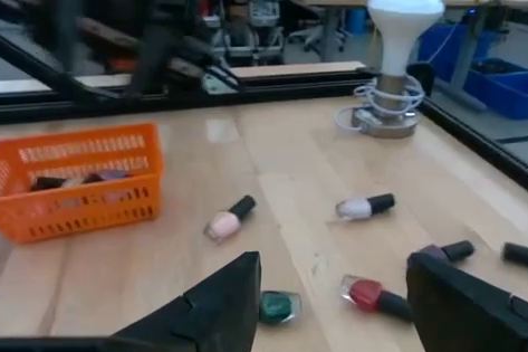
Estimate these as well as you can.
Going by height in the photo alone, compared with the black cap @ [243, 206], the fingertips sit lower.
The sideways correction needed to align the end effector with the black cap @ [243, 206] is 62 millimeters to the left.
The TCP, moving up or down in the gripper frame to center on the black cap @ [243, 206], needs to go 72 millimeters down.
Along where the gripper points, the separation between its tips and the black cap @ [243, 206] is 231 millimeters.
